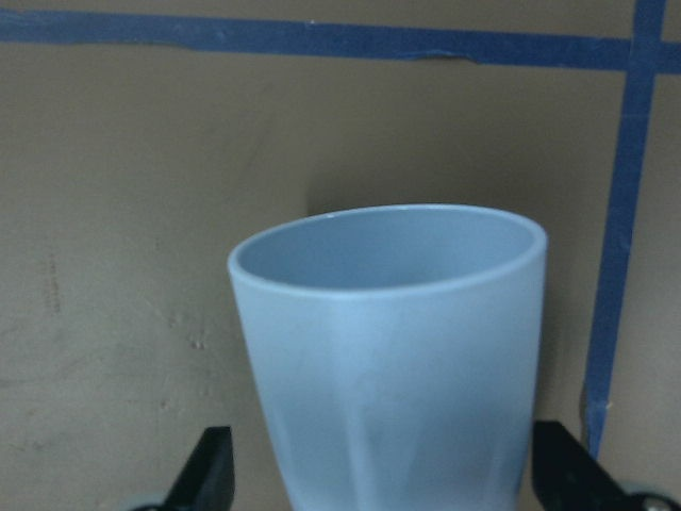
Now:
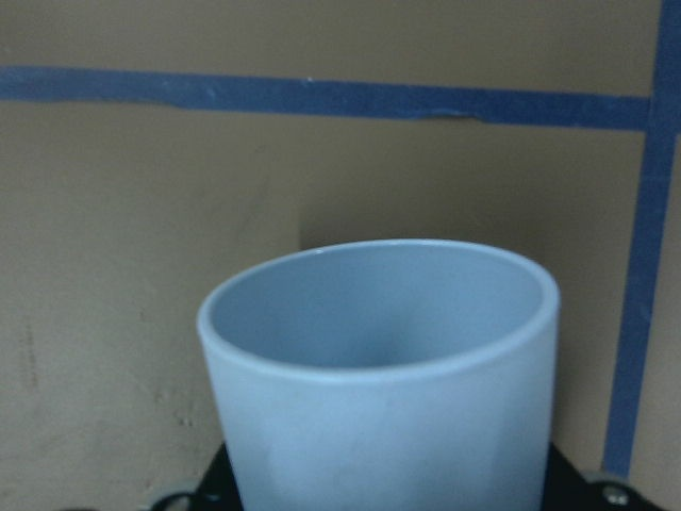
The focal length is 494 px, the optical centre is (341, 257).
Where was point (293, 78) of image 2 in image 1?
[296, 20]
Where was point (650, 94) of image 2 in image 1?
[630, 35]
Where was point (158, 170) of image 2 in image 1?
[171, 108]
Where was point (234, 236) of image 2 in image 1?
[242, 171]
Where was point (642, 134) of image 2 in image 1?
[622, 74]
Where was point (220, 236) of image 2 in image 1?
[229, 171]
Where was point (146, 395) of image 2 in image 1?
[161, 320]
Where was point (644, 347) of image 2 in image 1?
[624, 277]
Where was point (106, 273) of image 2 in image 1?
[124, 205]
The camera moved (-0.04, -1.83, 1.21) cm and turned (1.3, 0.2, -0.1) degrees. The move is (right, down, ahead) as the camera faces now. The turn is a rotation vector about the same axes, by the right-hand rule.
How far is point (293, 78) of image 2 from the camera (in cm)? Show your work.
In image 1: (296, 20)
Lens distortion: small
Corrected for the turn = (296, 20) rotated by (-1.3, -0.2, 0.1) degrees = (295, 33)
Disparity in y = 33 − 78 = -45 px
Pixels from centre = 33 − 257 = -224 px
Depth = (focal length × move down − pixels from centre × move ahead) ÷ disparity = (494 × (-1.83) − (-224) × 1.21) ÷ (-45) = (-904.02 − (-271.04)) ÷ (-45) = -632.98 ÷ (-45) = 14.1 cm
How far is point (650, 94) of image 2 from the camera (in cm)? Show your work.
In image 1: (630, 35)
Lens distortion: small
Corrected for the turn = (630, 35) rotated by (-1.3, -0.2, 0.1) degrees = (625, 49)
Disparity in y = 49 − 94 = -45 px
Pixels from centre = 49 − 257 = -208 px
Depth = (focal length × move down − pixels from centre × move ahead) ÷ disparity = (494 × (-1.83) − (-208) × 1.21) ÷ (-45) = (-904.02 − (-251.68)) ÷ (-45) = -652.34 ÷ (-45) = 14.5 cm
